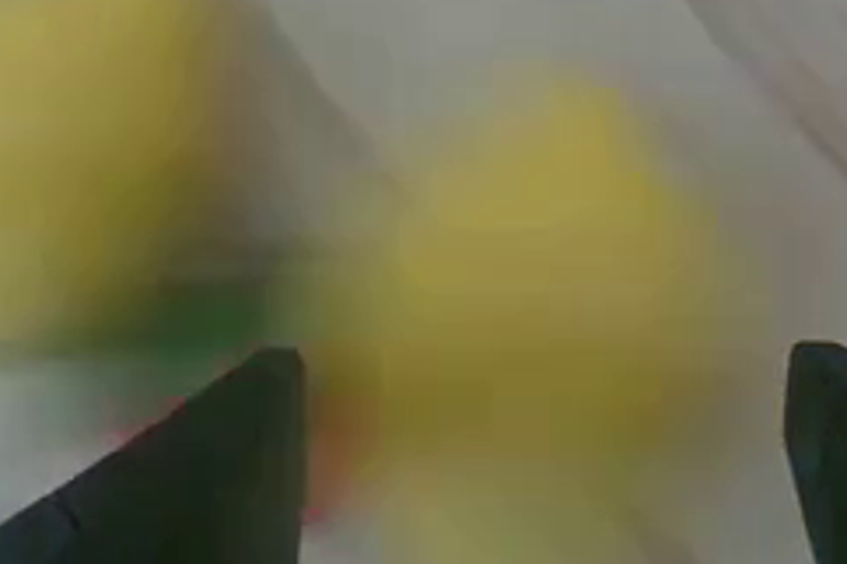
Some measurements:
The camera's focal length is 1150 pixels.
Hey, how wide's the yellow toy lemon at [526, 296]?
5.8 centimetres
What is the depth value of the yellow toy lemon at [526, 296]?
14.3 centimetres
